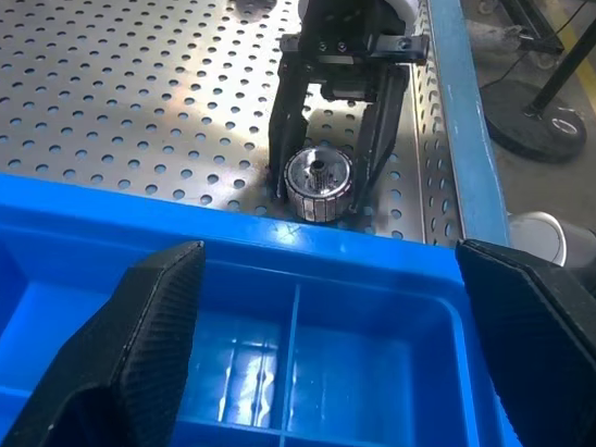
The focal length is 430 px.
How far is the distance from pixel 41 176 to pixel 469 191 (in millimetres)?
235

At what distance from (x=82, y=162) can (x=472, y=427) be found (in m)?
0.220

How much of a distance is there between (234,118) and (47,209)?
151 millimetres

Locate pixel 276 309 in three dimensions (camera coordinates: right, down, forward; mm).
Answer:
(-9, 34, 169)

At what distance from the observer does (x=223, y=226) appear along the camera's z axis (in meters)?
0.145

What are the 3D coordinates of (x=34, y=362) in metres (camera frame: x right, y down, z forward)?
(-0.097, 0.052, 0.153)

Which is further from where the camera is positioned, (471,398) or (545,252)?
(545,252)

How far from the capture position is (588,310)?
0.069m

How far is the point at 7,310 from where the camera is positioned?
15.8cm

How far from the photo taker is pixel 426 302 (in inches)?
6.20

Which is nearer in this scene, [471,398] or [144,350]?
[144,350]

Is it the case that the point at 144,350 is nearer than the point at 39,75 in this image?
Yes

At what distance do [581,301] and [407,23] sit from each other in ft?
0.598

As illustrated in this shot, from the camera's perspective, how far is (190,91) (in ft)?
0.912

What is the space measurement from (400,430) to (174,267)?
118 millimetres

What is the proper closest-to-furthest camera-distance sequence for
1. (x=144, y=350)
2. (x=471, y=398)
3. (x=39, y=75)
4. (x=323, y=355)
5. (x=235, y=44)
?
(x=144, y=350) < (x=471, y=398) < (x=323, y=355) < (x=39, y=75) < (x=235, y=44)

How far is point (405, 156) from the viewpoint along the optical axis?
0.886 feet

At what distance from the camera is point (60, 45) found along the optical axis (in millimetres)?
288

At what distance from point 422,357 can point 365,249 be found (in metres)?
0.054

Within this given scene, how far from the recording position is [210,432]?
135mm

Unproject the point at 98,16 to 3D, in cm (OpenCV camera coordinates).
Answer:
(-15.4, -15.9, 31.8)

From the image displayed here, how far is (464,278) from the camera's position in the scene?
10.1cm

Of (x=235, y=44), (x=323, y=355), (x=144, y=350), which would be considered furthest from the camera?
(x=235, y=44)
